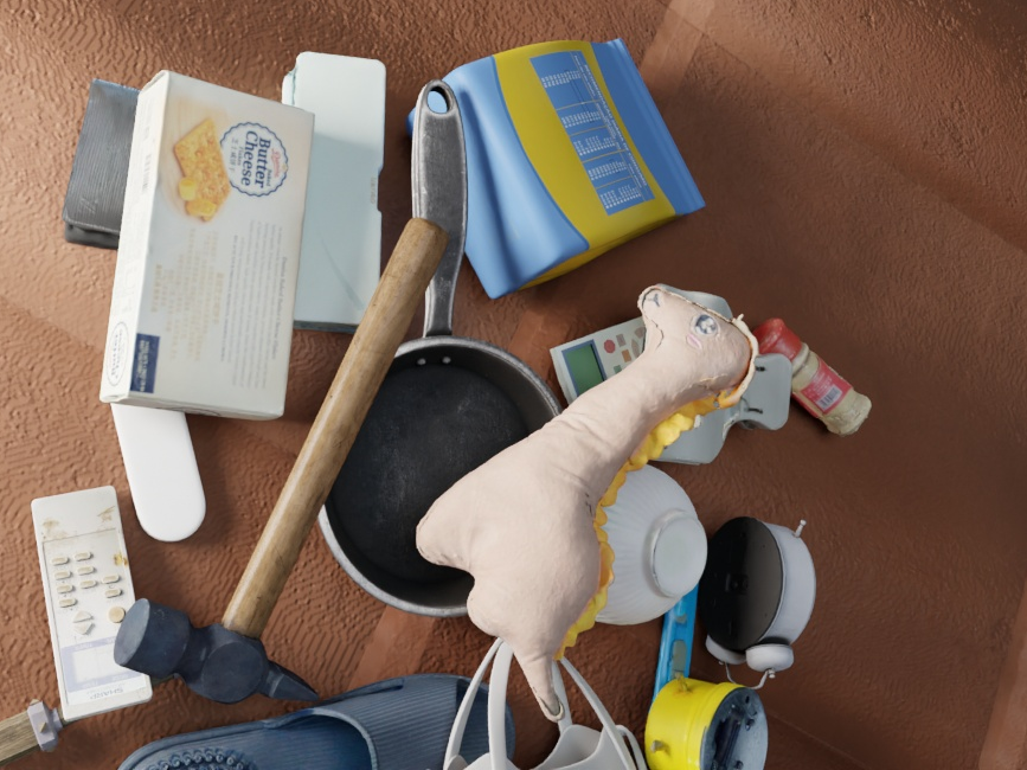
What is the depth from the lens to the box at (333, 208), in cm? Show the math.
Opposite edges: (333, 54), (333, 331)
Real size across the view ≈ 19.6 cm
Size in the image = 331 - 54 = 277 px
Focal length ≈ 1090 px
Depth = focal length × real size / size in the image = 1090 × 19.6 / 277 = 77.1 cm
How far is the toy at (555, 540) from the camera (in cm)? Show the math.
Opposite edges: (739, 317), (530, 689)
Real size across the view ≈ 27.7 cm
Size in the image = √((739 - 530)² + (689 - 317)²) = 427 px
Depth = focal length × real size / size in the image = 1090 × 27.7 / 427 = 70.7 cm
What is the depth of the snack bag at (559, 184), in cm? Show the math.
Opposite edges: (464, 254), (680, 152)
Real size across the view ≈ 17.9 cm
Size in the image = √((680 - 464)² + (254 - 152)²) = 239 px
Depth = focal length × real size / size in the image = 1090 × 17.9 / 239 = 81.6 cm
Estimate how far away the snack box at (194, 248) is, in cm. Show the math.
Opposite edges: (229, 89), (189, 413)
Real size across the view ≈ 21.1 cm
Size in the image = √((229 - 189)² + (413 - 89)²) = 326 px
Depth = focal length × real size / size in the image = 1090 × 21.1 / 326 = 70.5 cm
